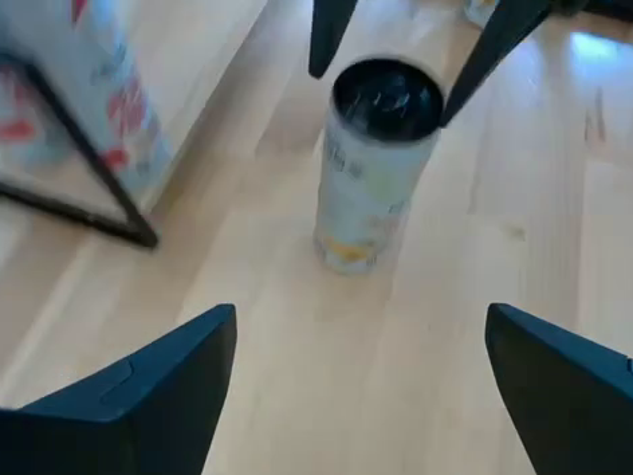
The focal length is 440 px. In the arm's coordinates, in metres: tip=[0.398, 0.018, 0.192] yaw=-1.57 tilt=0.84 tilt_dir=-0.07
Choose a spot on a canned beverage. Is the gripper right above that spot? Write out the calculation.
Canned beverage: pixel (382, 125)
Spot straight below the gripper: (311, 417)
Error right in the image ≈ 0.023 m
Error up in the image ≈ 0.107 m
Image right, in the arm's axes = (cos(yaw), sin(yaw)) = (cos(-1.57), sin(-1.57)) = (0.001, -1.000)
Image up, in the arm's axes = (-sin(yaw), cos(yaw)) = (1.000, 0.001)
Move = error right × image right + error up × image up = 0.023 × (0.001, -1.000) + 0.107 × (1.000, 0.001) = (0.107, -0.023) m
New position = tip + move = (0.398, 0.018) + (0.107, -0.023) = (0.505, -0.005) m
Distance to move = √(0.107² + (-0.023)²) = 0.109 m
Lined up (within 0.02 m)? 0.109 ≥ 0.02, so no
